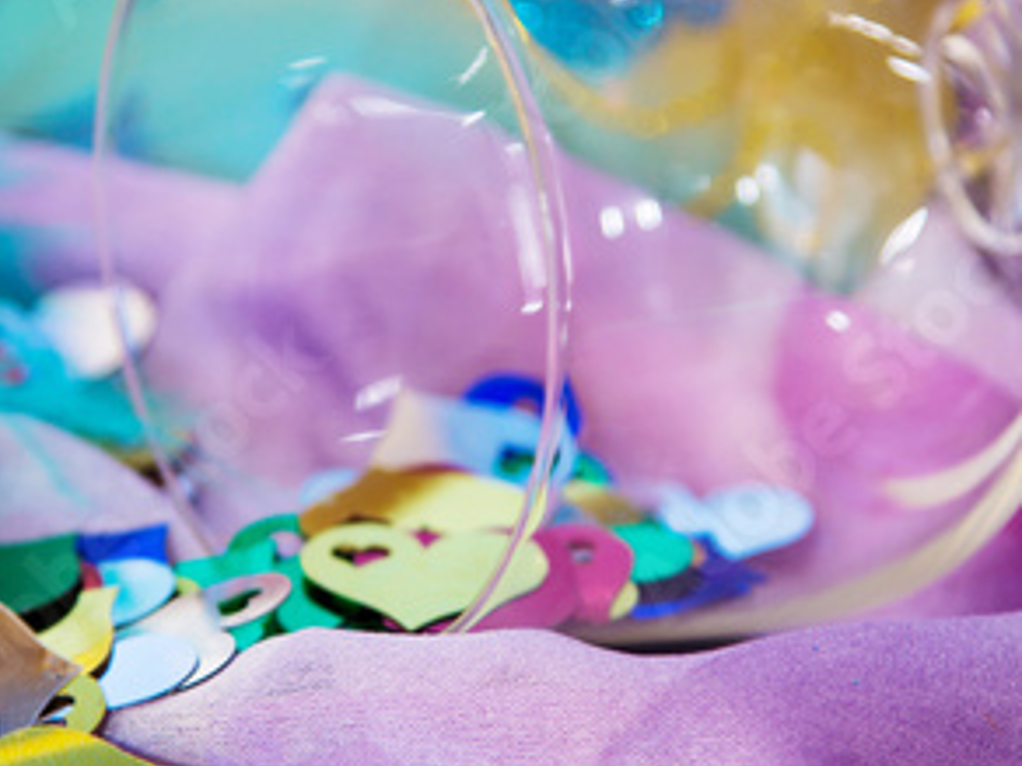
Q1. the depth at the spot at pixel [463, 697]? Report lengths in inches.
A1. 8.4

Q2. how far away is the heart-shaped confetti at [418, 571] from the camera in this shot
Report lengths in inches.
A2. 9.1

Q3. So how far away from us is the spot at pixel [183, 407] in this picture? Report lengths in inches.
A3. 10.6

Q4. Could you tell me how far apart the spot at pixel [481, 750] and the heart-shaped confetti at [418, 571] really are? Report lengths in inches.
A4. 0.9

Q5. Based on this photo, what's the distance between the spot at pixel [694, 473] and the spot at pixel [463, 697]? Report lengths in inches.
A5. 1.8

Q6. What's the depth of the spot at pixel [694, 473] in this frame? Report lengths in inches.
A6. 10.0

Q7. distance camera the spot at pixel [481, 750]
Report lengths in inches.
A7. 8.3

